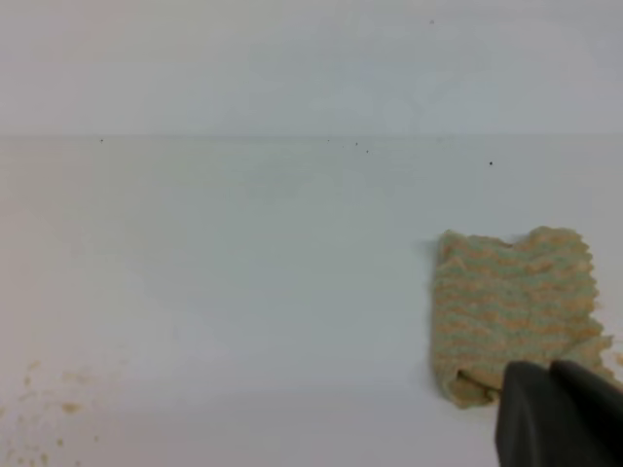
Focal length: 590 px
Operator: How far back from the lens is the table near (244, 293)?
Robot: 16.0 inches
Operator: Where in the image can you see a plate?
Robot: not visible
